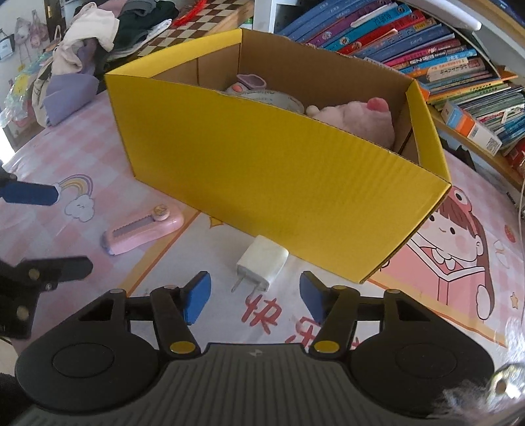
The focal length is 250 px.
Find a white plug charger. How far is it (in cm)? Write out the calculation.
Location: (260, 266)
Edges: (240, 258), (273, 280)
Size in the image = sqrt((273 - 240)**2 + (280 - 258)**2) = 40 px
Actual size ~ 2.7 cm
Distance from the camera = focal length * actual size / size in the image = 250 * 2.7 / 40 = 16.9 cm
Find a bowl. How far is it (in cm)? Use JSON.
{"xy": [279, 99], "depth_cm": 27.4}
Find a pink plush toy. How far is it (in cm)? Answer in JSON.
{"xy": [360, 118], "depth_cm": 21.4}
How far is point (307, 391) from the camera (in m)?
0.04
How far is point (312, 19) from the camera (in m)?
0.39
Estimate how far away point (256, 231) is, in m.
0.19
